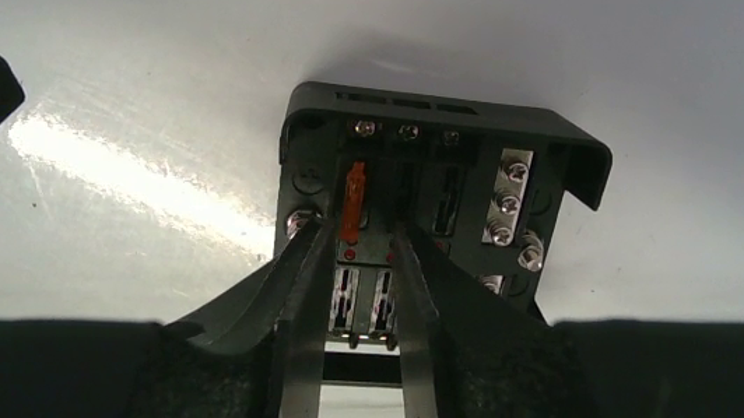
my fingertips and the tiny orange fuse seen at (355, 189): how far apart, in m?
Approx. 0.011 m
